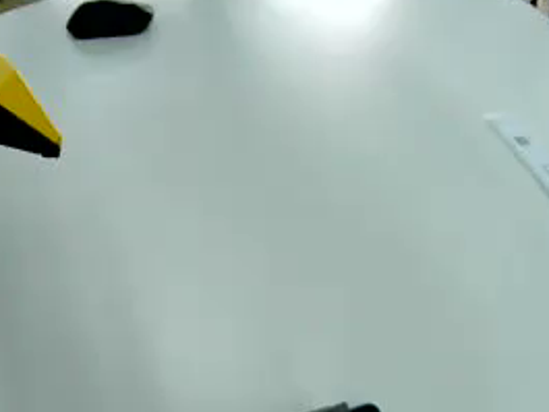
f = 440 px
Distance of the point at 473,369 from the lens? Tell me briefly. Measured from the camera, the point at 473,369 is 9.1 in away.
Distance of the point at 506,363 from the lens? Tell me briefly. Measured from the camera, the point at 506,363 is 9.3 in away.
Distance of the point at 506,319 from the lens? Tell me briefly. Measured from the camera, the point at 506,319 is 10.1 in away.
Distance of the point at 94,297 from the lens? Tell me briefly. Measured from the camera, the point at 94,297 is 9.1 in away.
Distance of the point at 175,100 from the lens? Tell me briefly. Measured from the camera, the point at 175,100 is 14.3 in away.
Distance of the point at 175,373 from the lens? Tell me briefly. Measured from the camera, the point at 175,373 is 8.1 in away.
